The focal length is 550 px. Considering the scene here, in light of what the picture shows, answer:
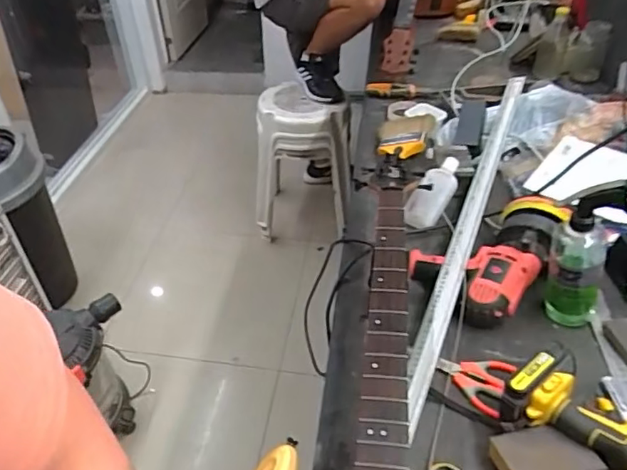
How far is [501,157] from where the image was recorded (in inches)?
42.45

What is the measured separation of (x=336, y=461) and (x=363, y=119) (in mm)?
868

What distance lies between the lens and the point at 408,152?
3.752 feet

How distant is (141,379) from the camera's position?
5.106 ft

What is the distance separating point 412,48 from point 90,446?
1312 millimetres

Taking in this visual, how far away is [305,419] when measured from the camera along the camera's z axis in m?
1.545

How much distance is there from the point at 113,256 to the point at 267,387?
771 mm

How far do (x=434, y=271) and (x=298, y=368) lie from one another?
900 mm

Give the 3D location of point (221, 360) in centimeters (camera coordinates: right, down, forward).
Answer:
(-29.1, 39.9, 172.4)

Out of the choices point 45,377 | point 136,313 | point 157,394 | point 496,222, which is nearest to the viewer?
point 45,377

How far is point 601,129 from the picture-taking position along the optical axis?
3.412ft

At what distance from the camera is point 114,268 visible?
6.319 feet

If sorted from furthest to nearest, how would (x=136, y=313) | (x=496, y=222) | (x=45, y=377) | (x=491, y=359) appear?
1. (x=136, y=313)
2. (x=496, y=222)
3. (x=491, y=359)
4. (x=45, y=377)

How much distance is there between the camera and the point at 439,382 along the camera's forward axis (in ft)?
2.435

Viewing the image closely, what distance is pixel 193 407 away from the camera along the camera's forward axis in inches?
63.73

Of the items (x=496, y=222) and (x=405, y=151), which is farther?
(x=405, y=151)

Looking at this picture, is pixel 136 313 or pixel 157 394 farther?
pixel 136 313

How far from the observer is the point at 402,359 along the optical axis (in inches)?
26.52

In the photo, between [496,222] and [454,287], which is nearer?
[454,287]

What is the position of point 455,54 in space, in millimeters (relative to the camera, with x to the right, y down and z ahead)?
(413, -527, 1616)

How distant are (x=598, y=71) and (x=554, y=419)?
106.5 centimetres

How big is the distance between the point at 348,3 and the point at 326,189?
87.4 centimetres

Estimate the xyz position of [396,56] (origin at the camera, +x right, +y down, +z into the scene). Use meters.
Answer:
(0.212, -0.458, 1.414)
